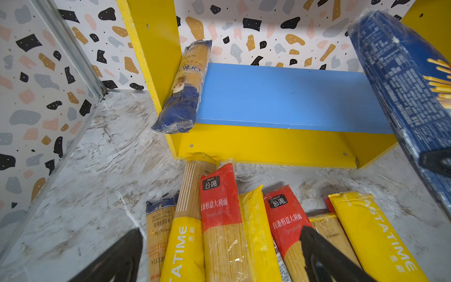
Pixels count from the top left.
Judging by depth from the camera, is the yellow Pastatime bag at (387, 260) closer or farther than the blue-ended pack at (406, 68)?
farther
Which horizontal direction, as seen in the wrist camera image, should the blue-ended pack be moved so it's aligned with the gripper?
left
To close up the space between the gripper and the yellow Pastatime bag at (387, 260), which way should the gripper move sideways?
right
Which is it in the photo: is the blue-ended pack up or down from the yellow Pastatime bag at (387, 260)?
up
